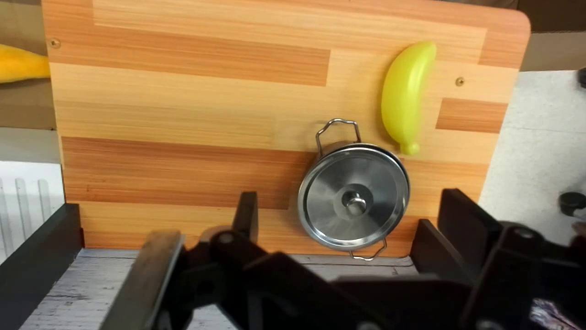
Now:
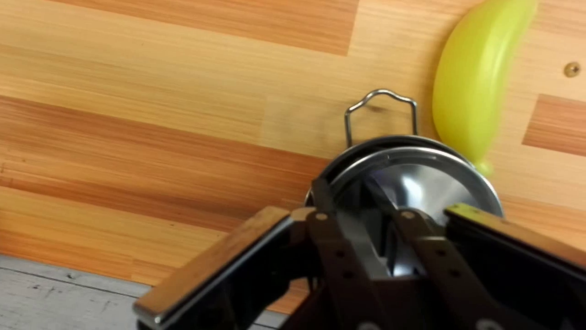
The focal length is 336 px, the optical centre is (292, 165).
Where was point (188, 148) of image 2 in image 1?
[224, 157]
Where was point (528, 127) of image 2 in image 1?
[438, 118]
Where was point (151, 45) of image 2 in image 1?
[191, 91]
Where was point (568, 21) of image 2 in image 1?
[455, 53]
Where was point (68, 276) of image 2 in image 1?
hidden
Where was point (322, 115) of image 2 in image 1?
[312, 125]
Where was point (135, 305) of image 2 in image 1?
on the gripper
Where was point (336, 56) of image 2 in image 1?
[319, 87]
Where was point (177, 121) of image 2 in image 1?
[215, 140]
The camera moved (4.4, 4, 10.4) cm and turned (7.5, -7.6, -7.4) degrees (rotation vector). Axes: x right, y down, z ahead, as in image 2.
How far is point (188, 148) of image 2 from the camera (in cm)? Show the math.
In image 1: (224, 157)
Lens distortion: small
Corrected for the turn = (224, 157) rotated by (-7.5, 7.6, 7.4) degrees = (268, 195)
Disparity in x = 268 - 188 = 80 px
Pixels from centre = 268 - 292 = -24 px
Depth = (focal length * move right - pixels from centre * move ahead) / disparity = (336 * 4.4 - (-24) * 10.4) / 80 = (1478.4 - (-249.6)) / 80 = 1728 / 80 = 21.6 cm
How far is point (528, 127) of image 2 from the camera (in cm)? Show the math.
In image 1: (438, 118)
Lens distortion: small
Corrected for the turn = (438, 118) rotated by (-7.5, 7.6, 7.4) degrees = (496, 184)
Disparity in y = 184 - 127 = 57 px
Pixels from centre = 184 - 165 = 19 px
Depth = (focal length * move down - pixels from centre * move ahead) / disparity = (336 * 4 - 19 * 10.4) / 57 = (1344 - 197.6) / 57 = 1146.4 / 57 = 20.1 cm
